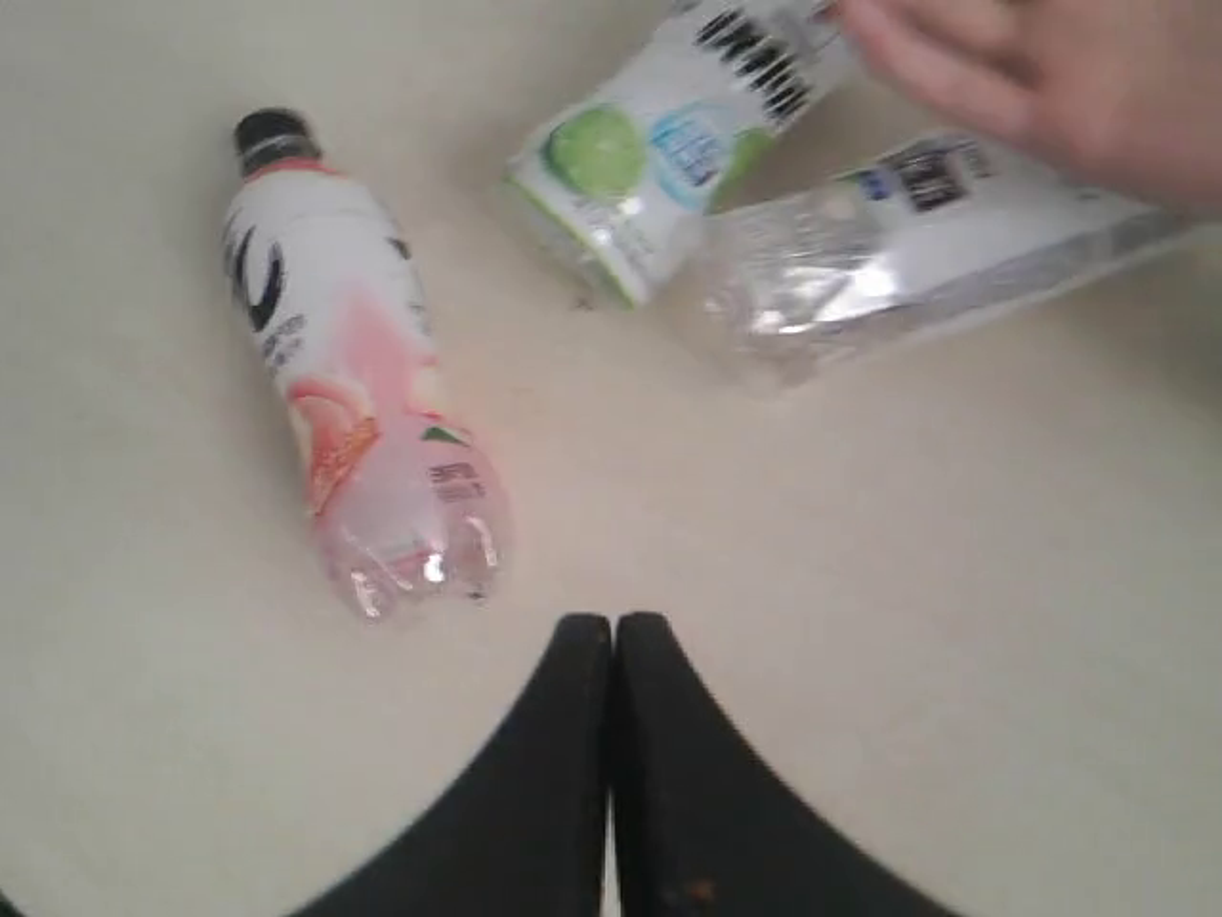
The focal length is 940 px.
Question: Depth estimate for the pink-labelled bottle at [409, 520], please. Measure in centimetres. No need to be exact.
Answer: around 30 centimetres

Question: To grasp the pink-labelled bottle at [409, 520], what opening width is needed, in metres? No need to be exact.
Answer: around 0.06 metres

